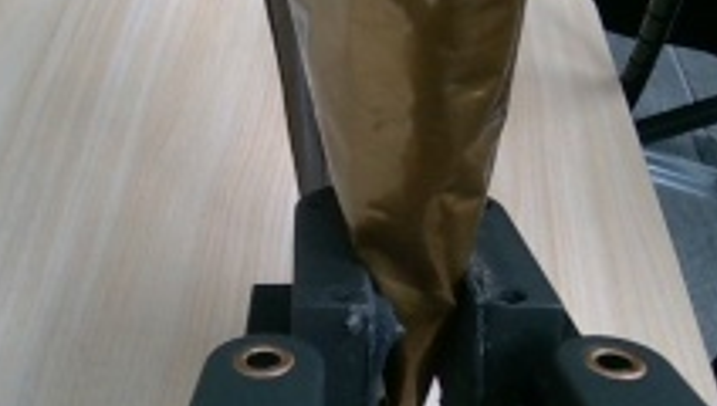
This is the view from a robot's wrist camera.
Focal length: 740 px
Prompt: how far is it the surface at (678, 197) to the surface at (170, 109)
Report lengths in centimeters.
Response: 133.1 centimeters.

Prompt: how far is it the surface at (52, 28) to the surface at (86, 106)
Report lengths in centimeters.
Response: 3.7 centimeters.

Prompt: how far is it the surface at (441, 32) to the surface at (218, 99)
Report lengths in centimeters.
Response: 18.4 centimeters.

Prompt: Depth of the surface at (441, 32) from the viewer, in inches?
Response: 2.5 inches.

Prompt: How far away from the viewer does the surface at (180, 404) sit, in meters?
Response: 0.170 meters.

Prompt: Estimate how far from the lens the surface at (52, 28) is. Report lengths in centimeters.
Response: 23.7 centimeters.

